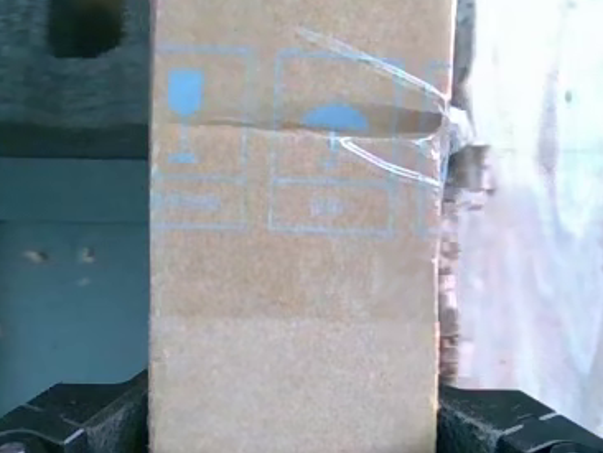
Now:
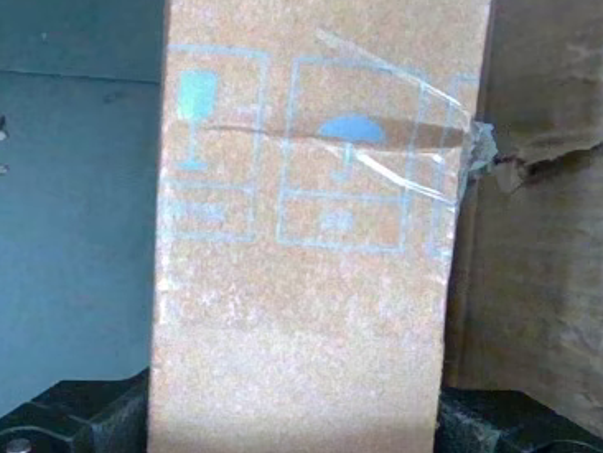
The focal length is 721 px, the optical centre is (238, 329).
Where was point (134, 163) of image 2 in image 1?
hidden
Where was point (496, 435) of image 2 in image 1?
on the gripper
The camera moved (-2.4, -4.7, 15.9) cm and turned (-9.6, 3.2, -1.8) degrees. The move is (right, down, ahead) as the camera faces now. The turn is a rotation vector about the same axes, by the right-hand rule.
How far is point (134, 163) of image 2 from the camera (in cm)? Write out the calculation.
Match in image 1: hidden, so can't triangulate
Depth ≈ 28.1 cm
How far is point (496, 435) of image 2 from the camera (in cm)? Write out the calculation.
Match in image 1: it moves with the camera, so can't triangulate
Depth ≈ 12.0 cm
